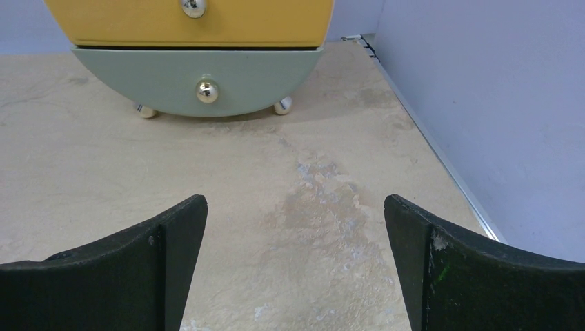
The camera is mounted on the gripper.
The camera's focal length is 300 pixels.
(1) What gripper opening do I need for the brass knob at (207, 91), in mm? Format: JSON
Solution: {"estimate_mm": 20}
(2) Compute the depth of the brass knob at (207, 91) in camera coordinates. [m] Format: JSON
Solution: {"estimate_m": 0.278}
